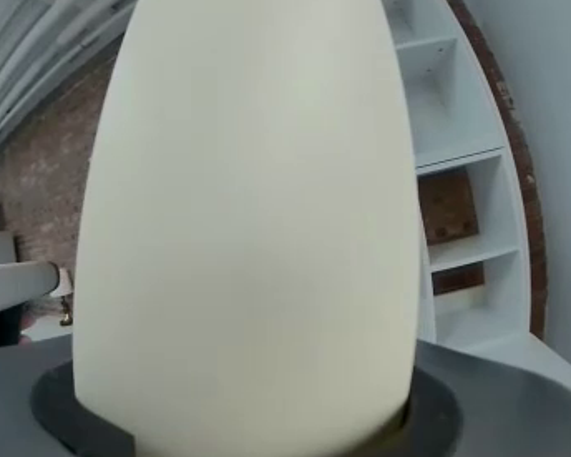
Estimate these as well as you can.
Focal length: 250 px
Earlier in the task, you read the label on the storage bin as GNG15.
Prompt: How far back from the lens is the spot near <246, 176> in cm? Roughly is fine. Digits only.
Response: 6

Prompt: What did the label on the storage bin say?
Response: GNG15

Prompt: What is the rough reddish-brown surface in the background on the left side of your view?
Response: It is a brick wall.

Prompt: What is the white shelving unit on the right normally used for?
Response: It is normally used for storing or displaying things.

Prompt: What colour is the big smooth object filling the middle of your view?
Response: Cream or off-white

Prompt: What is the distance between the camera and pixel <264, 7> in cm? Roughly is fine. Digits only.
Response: 6

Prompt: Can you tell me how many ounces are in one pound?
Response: 16 ounces

